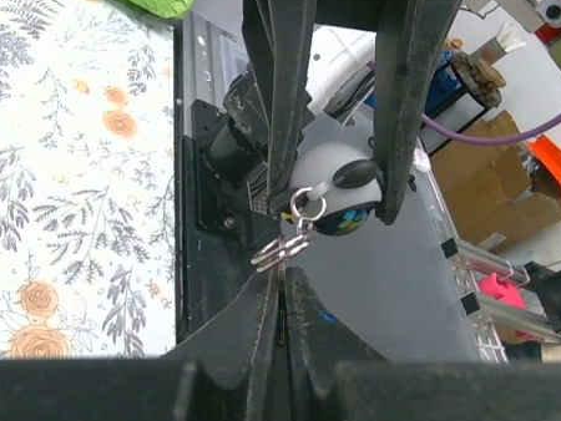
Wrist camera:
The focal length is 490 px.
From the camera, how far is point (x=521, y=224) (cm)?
around 217.1 cm
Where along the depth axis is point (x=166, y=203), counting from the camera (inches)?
around 19.8 in
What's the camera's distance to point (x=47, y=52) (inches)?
around 20.2 in
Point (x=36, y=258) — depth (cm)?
around 38.5 cm
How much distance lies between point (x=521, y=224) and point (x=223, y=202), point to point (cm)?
around 198.6 cm
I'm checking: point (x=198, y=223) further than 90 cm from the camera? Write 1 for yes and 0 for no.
0
